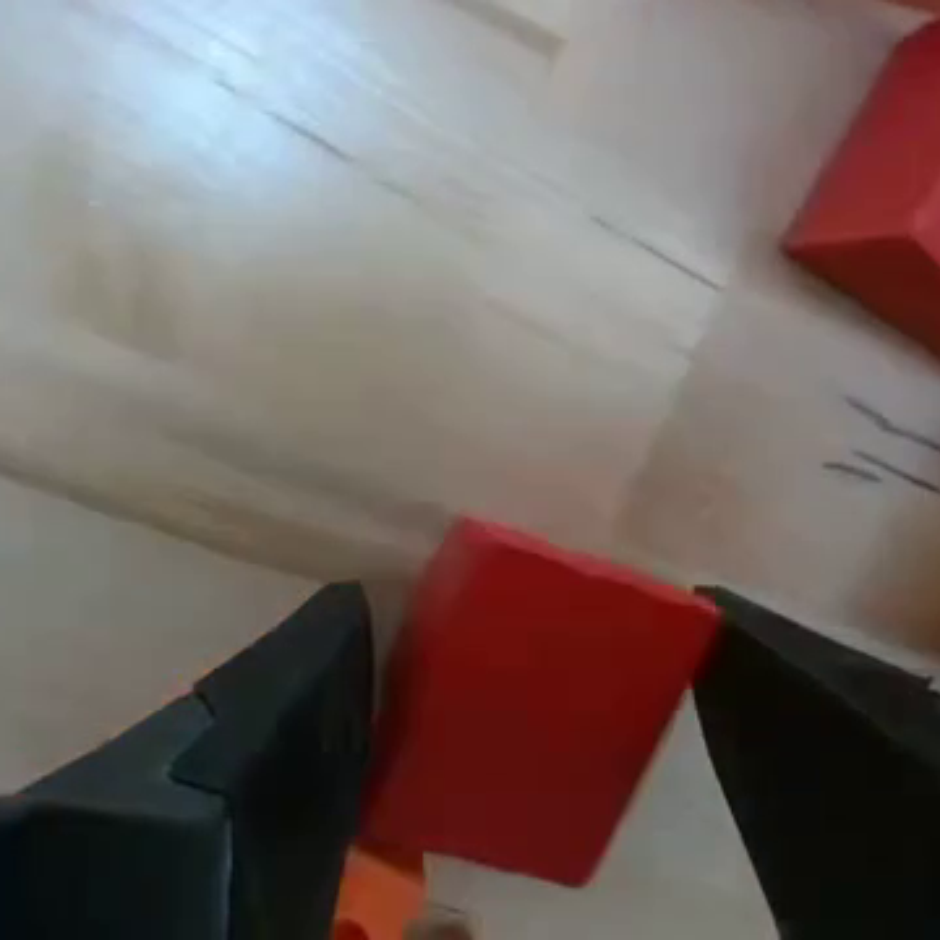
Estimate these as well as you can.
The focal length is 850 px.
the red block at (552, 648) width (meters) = 0.03
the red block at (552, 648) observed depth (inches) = 4
